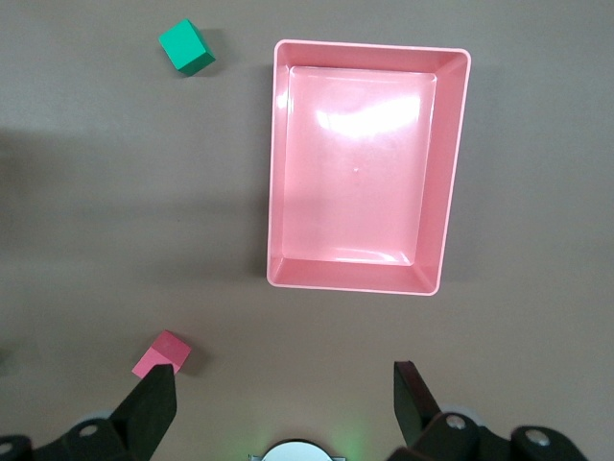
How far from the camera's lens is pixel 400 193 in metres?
0.587

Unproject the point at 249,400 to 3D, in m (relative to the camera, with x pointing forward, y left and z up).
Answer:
(0.692, 0.112, -0.316)

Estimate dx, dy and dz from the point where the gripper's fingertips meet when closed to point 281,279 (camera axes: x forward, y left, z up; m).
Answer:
(0.377, 0.030, -0.010)

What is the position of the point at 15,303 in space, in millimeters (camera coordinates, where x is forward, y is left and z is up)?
(662, 529, -130)

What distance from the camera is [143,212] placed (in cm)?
61.1

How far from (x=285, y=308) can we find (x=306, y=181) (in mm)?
223

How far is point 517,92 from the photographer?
1.780ft

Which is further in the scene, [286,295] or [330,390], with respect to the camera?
[330,390]

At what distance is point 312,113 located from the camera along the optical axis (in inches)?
22.14

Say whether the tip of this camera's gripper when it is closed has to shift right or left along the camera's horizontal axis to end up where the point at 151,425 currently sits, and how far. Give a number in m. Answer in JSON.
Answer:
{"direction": "left", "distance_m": 0.043}

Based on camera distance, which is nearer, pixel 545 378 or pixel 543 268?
pixel 543 268

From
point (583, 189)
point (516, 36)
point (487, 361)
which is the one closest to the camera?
point (516, 36)

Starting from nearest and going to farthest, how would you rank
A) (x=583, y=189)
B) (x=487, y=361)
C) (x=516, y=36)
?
(x=516, y=36), (x=583, y=189), (x=487, y=361)

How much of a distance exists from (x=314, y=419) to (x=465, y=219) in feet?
1.496

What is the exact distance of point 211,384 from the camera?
0.687 metres

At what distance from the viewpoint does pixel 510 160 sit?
0.567 meters

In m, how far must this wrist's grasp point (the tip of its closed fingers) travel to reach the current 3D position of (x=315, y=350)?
0.519

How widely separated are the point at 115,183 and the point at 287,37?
35.5cm

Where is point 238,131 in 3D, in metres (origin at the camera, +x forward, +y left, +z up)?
(0.573, 0.110, 0.156)

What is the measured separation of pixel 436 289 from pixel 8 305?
2.411ft

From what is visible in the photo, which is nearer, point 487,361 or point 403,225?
point 403,225

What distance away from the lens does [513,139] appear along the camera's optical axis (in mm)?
559

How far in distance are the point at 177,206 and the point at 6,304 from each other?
1.241ft

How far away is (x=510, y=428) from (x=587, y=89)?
593mm

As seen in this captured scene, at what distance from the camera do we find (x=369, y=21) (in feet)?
1.734

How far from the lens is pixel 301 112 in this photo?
22.17 inches

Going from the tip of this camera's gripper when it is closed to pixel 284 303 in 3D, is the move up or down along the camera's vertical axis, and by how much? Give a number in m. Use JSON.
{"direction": "down", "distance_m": 0.064}
